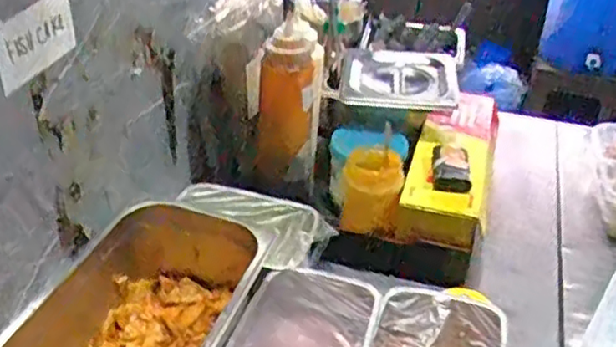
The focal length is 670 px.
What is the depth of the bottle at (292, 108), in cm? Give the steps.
Edge pixels: (299, 21), (273, 178)
Physical size: about 20.5 cm
Size in pixels = sqrt((299 - 273)^2 + (178 - 21)^2) = 159 px
Depth = focal length * physical size / size in pixels = 670 * 20.5 / 159 = 86.4 cm
